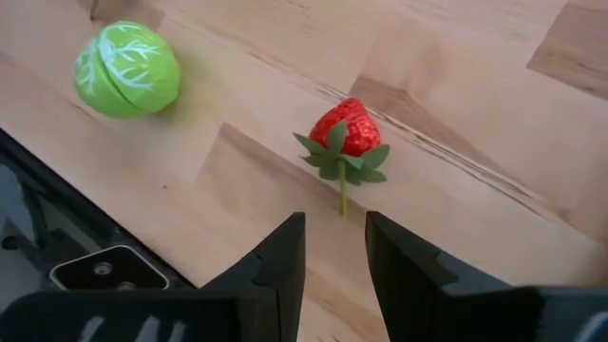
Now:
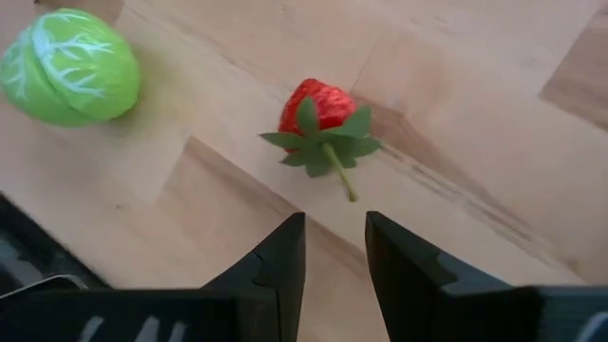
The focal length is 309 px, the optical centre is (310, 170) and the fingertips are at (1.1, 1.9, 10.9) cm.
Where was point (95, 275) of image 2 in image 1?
[147, 247]
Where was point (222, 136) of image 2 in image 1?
[251, 121]
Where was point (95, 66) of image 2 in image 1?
[146, 65]
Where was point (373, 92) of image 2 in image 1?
[380, 74]
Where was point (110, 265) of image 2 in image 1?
[159, 237]
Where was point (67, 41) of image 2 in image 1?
[125, 46]
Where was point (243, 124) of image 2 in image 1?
[269, 110]
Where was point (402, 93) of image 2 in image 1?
[406, 72]
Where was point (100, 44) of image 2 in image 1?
[149, 47]
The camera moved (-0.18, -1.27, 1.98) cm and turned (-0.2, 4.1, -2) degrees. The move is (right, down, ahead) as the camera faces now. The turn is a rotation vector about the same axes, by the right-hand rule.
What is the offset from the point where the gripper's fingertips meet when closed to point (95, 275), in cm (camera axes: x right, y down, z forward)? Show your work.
Match in image 1: (147, 247)
Lens distortion: small
With the camera's turn undone = (147, 247) rotated by (0.2, -4.1, 2) degrees = (115, 243)
Disparity in y = 243 - 275 = -32 px
Pixels from centre = 243 - 170 = 73 px
Depth = (focal length * move down - pixels from centre * move ahead) / disparity = (309 * (-1.27) - 73 * 1.98) / (-32) = (-392.43 - 144.54) / (-32) = -536.97 / (-32) = 16.8 cm
Right of the camera ≈ -11.9 cm
Down from the camera ≈ 5.7 cm
From the fingertips = (right, down, depth) - fingertips = (-11.9, 5.7, 16.8) - (1.1, 1.9, 10.9) = (-13.0, 3.8, 5.9) cm
Between the fingers? no
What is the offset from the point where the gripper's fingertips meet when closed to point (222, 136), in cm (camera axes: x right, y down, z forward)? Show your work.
Match in image 1: (251, 121)
Lens distortion: small
With the camera's turn undone = (251, 121) rotated by (0.2, -4.1, 2) degrees = (229, 117)
Disparity in y = 117 - 136 = -19 px
Pixels from centre = 117 - 170 = -53 px
Depth = (focal length * move down - pixels from centre * move ahead) / disparity = (309 * (-1.27) - (-53) * 1.98) / (-19) = (-392.43 - (-104.94)) / (-19) = -287.49 / (-19) = 15.1 cm
Right of the camera = (x - centre x) * depth / focal length = (222 - 310) * 15.1 / 309 = -4.3 cm
Down from the camera = (y - centre y) * depth / focal length = (136 - 170) * 15.1 / 309 = -1.7 cm
From the fingertips = (right, down, depth) - fingertips = (-4.3, -1.7, 15.1) - (1.1, 1.9, 10.9) = (-5.4, -3.6, 4.2) cm
Between the fingers? no
